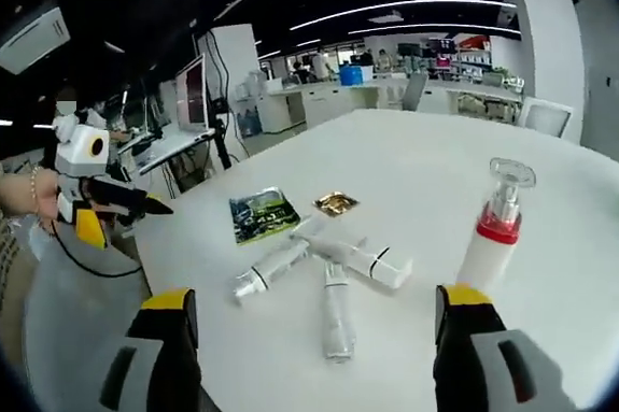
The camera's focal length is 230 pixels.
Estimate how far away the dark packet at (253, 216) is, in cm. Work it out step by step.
Real size ≈ 12.0 cm
Edges: (232, 223), (292, 205)
Size in pixels = √((292 - 232)² + (223 - 205)²) = 63 px
Depth = focal length · real size / size in pixels = 230 · 12.0 / 63 = 43.8 cm
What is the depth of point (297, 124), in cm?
397.4
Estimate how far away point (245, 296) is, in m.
0.26
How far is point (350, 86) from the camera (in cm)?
251.3
